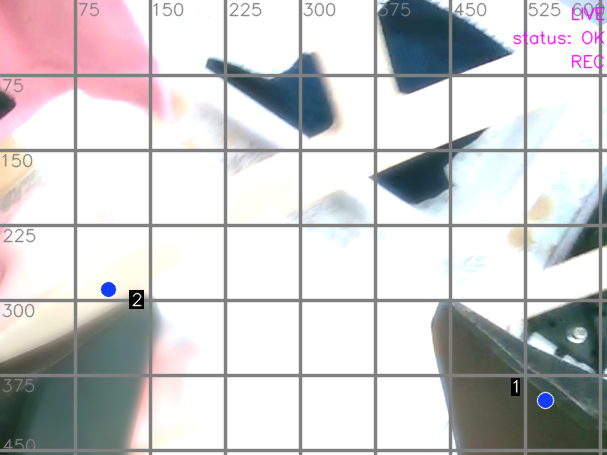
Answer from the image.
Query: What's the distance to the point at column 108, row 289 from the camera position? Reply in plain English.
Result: 14.8 cm, roughly.
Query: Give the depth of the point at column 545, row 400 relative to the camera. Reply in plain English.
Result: The point at column 545, row 400 sits about 8.2 cm away.
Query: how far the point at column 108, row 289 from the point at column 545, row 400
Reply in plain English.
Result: Straight line: 11.3 cm.
